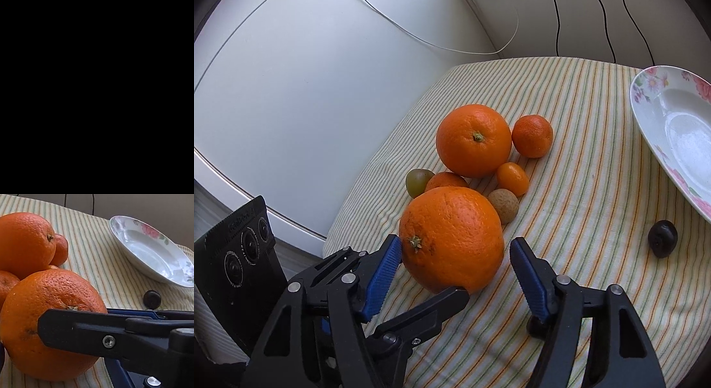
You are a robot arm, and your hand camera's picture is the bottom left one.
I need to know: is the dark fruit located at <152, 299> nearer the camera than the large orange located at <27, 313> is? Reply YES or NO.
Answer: NO
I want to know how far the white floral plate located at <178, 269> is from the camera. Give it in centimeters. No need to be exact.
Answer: 32 centimeters
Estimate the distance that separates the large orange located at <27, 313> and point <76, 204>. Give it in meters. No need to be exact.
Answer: 0.48 meters
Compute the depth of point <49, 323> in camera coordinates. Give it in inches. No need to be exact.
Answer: 3 inches
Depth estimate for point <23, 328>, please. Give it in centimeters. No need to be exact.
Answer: 9 centimeters
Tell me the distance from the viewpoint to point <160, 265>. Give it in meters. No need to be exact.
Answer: 0.32 meters
